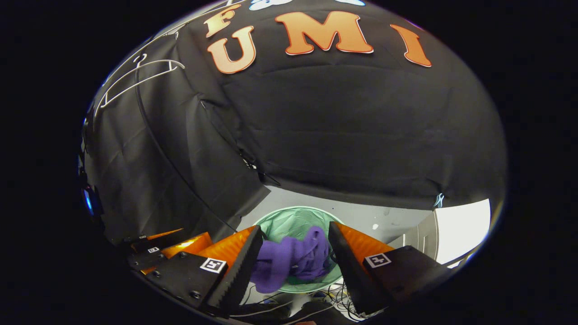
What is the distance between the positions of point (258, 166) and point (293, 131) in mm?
476

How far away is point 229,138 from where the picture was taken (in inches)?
36.80

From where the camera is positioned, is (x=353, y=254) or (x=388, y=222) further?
(x=388, y=222)

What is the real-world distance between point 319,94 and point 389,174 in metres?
0.628

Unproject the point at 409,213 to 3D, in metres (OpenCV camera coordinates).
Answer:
(0.790, 0.360, 0.666)

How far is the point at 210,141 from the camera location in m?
0.833

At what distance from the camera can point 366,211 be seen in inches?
31.75

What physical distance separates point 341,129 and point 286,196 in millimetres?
685

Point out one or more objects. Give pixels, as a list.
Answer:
- hamper (293, 216)

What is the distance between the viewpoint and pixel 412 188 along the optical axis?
681 mm

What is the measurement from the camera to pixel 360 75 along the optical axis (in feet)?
1.467

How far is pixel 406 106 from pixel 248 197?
4.148 ft

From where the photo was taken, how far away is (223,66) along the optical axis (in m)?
0.554

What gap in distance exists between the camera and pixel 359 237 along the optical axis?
10.3cm

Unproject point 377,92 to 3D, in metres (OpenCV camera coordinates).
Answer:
(0.383, -0.365, 0.470)

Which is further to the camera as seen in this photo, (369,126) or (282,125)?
(282,125)

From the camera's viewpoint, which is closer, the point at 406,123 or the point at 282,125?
the point at 406,123

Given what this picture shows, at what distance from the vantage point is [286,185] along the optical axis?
1099 millimetres
